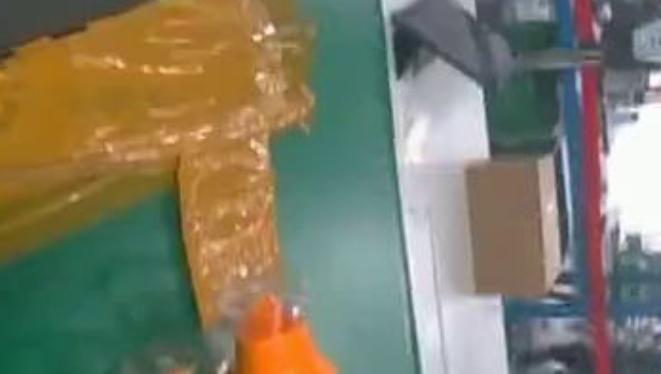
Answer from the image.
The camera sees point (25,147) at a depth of 401 mm.
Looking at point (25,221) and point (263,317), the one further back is point (263,317).
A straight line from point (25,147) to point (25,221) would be 35 mm long.
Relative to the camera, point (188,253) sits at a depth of 521 mm.
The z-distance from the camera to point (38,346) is 415 mm.
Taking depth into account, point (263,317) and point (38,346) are 147 mm apart.
